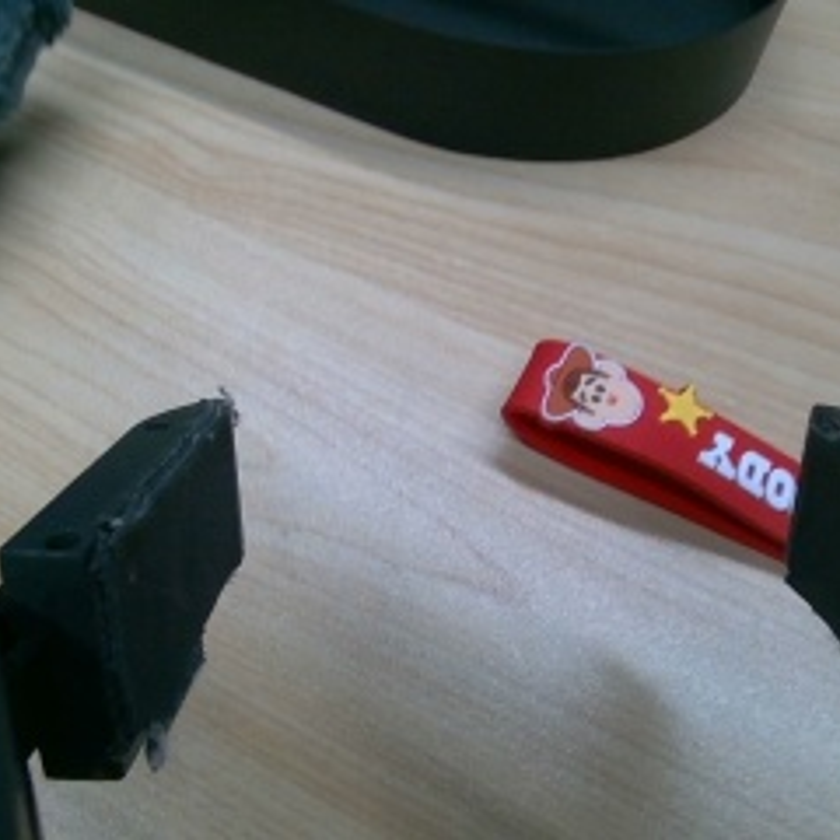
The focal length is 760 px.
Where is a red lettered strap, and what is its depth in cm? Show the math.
Pixel: (624, 428)
Endpoints: (637, 496), (685, 387)
Span in pixels = √((685 - 637)² + (496 - 387)²) = 119 px
Actual span ≈ 2.2 cm
Distance = focal length × actual span / span in pixels = 760 × 2.2 / 119 = 14.1 cm
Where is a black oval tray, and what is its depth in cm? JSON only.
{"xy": [540, 78], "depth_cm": 17.1}
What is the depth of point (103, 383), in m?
0.146
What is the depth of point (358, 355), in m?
0.154
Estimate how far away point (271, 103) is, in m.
0.196
